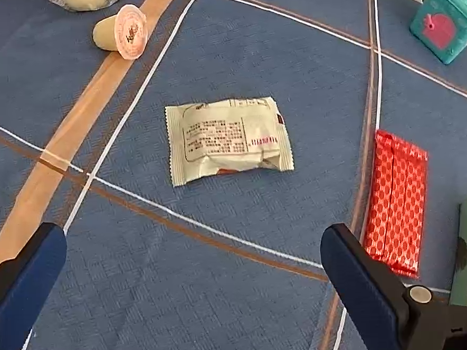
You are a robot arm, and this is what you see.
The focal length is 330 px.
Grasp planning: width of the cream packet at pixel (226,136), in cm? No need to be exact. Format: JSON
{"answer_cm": 5}
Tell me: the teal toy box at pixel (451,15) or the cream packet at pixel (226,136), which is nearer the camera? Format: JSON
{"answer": "cream packet"}
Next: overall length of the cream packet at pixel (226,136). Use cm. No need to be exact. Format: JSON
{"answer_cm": 9}
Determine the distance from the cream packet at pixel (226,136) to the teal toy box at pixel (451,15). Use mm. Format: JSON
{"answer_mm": 306}
